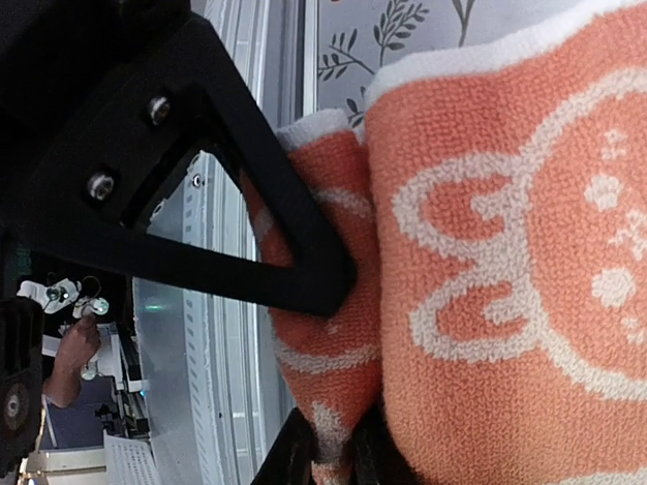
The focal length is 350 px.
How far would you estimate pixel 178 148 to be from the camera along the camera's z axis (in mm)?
96

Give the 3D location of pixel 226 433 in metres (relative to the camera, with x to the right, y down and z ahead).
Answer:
(-0.063, 0.124, 0.200)

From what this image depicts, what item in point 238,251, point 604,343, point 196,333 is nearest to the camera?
point 604,343

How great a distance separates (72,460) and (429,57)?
4.603 metres

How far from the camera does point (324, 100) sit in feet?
0.396

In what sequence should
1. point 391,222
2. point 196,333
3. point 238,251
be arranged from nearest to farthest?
point 391,222 → point 238,251 → point 196,333

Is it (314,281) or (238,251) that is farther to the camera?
(238,251)

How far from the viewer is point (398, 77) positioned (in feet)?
0.206

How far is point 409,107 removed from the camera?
61 millimetres

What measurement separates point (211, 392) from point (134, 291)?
0.422m

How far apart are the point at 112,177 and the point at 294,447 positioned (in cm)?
7.2

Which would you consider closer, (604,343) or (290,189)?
(604,343)

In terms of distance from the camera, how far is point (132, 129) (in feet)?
0.212

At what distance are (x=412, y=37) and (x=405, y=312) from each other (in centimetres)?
7.6

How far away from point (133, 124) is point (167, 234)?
27.1cm

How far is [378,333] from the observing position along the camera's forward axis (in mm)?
77

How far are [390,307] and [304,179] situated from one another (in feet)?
0.118

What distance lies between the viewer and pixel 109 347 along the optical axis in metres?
0.769

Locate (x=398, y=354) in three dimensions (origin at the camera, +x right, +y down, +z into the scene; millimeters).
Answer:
(14, 22, 65)

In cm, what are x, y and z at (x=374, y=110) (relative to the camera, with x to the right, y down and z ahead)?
(1.0, -2.7, 6.7)

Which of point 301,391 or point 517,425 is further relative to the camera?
point 301,391

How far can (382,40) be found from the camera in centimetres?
9.7

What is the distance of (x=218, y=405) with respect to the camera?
0.207m
